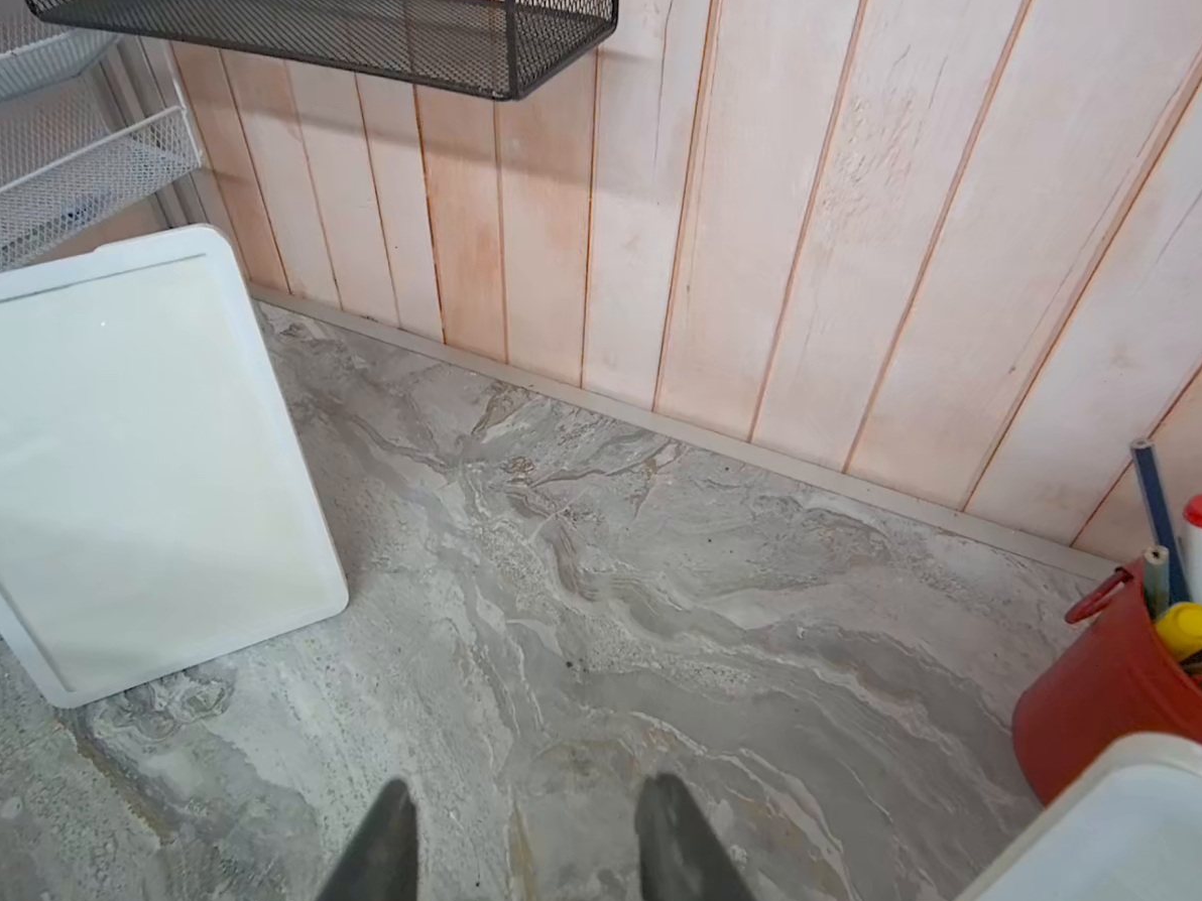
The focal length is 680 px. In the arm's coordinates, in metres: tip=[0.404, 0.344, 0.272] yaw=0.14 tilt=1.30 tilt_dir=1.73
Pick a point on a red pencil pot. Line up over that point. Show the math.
Red pencil pot: at (1117, 688)
Spot straight below the gripper: below the image
Error right in the image ~ 0.228 m
Error up in the image ~ 0.106 m
Image right, in the arm's axes = (cos(yaw), sin(yaw)) = (cos(0.14), sin(0.14)) = (0.990, 0.140)
Image up, in the arm's axes = (-sin(yaw), cos(yaw)) = (-0.140, 0.990)
Move = error right * image right + error up * image up = 0.228 * (0.990, 0.140) + 0.106 * (-0.140, 0.990) = (0.211, 0.137) m
New position = tip + move = (0.404, 0.344) + (0.211, 0.137) = (0.615, 0.481) m
Length of the move = sqrt(0.211**2 + 0.137**2) = 0.252 m
Already lined up (within 0.02 m)? 0.252 >= 0.02, so no
